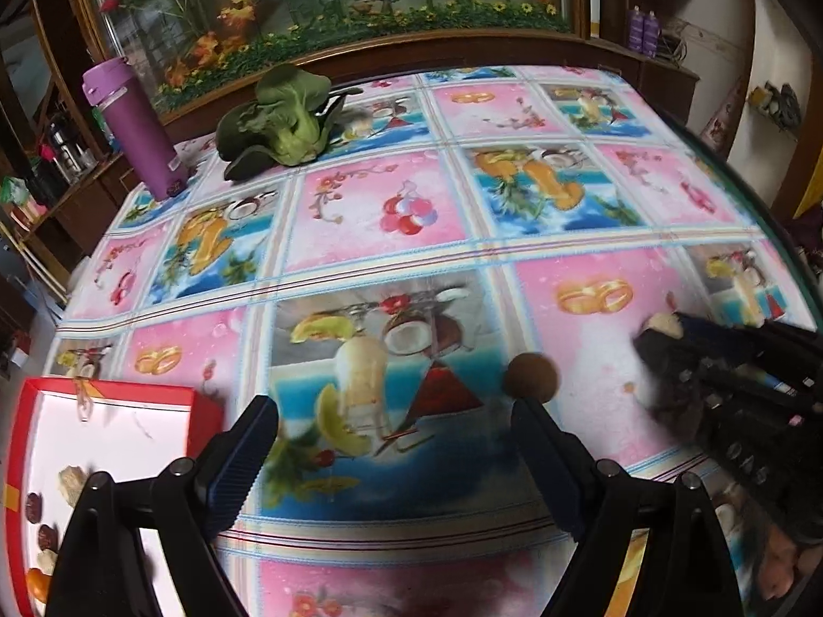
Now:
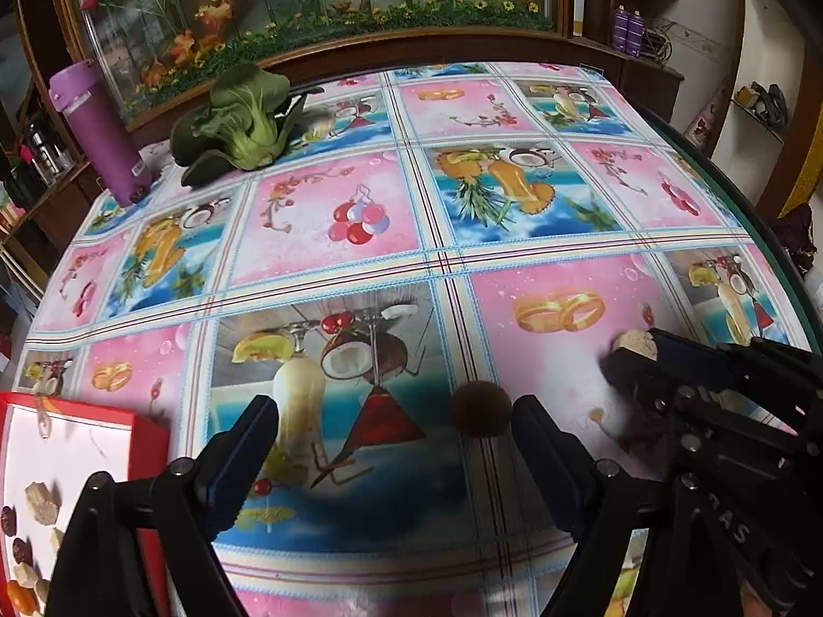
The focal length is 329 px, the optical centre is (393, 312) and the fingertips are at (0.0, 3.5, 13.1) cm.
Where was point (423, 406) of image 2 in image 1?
[479, 377]
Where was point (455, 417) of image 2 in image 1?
[509, 387]
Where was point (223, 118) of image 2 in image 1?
[268, 115]
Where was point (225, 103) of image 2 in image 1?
[270, 101]
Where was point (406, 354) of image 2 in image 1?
[461, 332]
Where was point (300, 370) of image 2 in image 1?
[362, 348]
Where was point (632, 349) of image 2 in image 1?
[659, 330]
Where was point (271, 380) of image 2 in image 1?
[332, 358]
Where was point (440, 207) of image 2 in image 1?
[483, 202]
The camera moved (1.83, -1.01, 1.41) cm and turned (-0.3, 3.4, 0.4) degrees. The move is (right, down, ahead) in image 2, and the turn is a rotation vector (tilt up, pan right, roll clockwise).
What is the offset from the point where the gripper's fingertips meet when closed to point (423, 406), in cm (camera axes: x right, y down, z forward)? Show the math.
Same point in image 1: (479, 377)
Lens distortion: small
With the camera's turn undone = (479, 377) rotated by (0.3, -3.4, -0.4) degrees = (459, 374)
Parallax in x = 459 - 423 = 36 px
Pixels from centre = 459 - 393 = 66 px
Depth = (focal length · move right - pixels from centre · move ahead) / parallax = (329 · 1.83 - 66 · 1.41) / 36 = (602.07 - 93.06) / 36 = 509.01 / 36 = 14.1 cm
Right of the camera ≈ 1.4 cm
Down from the camera ≈ 4.2 cm
Offset = (right, down, depth) - fingertips = (1.4, 4.2, 14.1) - (0.0, 3.5, 13.1) = (1.4, 0.7, 1.0) cm
Would the fingertips close on that exact spot? maybe
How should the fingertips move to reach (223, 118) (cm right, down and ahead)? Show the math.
Same point in image 1: (268, 115)
Lens distortion: too large to triangulate
Estimated depth ≈ 21.2 cm
Right of the camera ≈ -14.1 cm
Down from the camera ≈ -16.2 cm
Offset = (right, down, depth) - fingertips = (-14.1, -16.2, 21.2) - (0.0, 3.5, 13.1) = (-14.1, -19.7, 8.1) cm
Would the fingertips close on that exact spot? no
